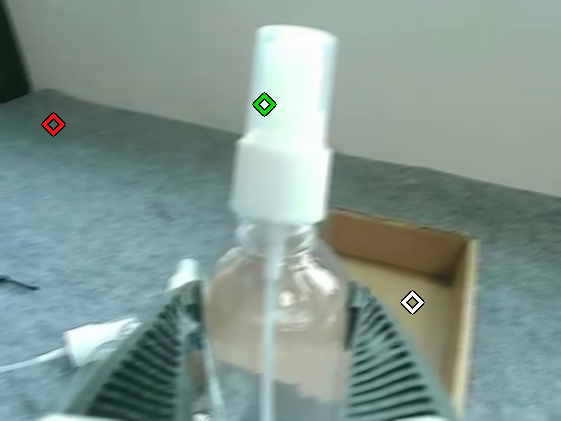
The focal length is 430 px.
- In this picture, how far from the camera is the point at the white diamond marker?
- Roughly 12 inches
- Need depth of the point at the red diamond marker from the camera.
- Roughly 23 inches
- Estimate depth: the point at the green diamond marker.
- Roughly 4 inches
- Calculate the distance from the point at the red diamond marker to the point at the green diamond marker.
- Roughly 23 inches
